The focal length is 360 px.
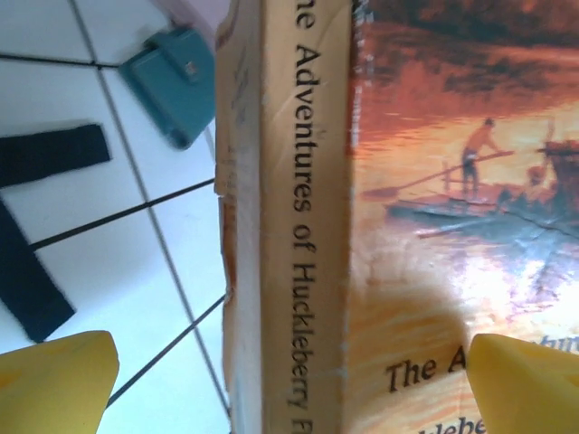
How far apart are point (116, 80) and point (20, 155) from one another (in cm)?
9.5

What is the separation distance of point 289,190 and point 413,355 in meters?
0.053

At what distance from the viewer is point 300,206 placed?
0.240ft

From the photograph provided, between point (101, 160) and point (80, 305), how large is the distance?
92 mm

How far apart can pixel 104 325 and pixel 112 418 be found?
0.177 feet

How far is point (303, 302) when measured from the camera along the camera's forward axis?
7.7 centimetres

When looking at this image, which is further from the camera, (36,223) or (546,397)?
(36,223)

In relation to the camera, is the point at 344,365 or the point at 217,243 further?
the point at 217,243

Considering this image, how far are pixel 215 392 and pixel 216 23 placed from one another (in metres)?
0.328

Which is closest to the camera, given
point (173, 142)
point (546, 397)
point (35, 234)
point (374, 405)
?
point (546, 397)

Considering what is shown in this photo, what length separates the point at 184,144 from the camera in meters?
0.292

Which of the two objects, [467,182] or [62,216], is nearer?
[467,182]

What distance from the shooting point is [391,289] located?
0.082 meters

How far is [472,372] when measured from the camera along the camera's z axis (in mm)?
93

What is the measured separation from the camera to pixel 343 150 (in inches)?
2.83

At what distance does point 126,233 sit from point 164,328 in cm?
7.3

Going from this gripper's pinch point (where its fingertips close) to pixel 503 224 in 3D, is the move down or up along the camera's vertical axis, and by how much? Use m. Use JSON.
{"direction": "up", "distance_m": 0.033}

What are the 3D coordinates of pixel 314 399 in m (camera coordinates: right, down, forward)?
(0.006, 0.042, 0.082)

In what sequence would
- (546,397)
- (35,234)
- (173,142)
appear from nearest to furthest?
(546,397) < (35,234) < (173,142)

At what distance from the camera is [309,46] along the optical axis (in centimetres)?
6.7

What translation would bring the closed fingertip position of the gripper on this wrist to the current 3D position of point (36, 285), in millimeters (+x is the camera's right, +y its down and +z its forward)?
(-132, 0, 90)

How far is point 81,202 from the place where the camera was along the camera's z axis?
21.6 cm

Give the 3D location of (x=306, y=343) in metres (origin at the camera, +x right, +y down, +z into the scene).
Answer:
(0.004, 0.027, 0.079)

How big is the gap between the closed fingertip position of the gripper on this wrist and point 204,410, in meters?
0.224

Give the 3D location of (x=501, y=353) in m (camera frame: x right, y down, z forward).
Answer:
(0.049, 0.030, 0.081)

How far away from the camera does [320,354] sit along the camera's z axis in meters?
0.080

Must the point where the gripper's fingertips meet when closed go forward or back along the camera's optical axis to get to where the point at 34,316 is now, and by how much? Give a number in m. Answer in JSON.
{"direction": "forward", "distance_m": 0.087}
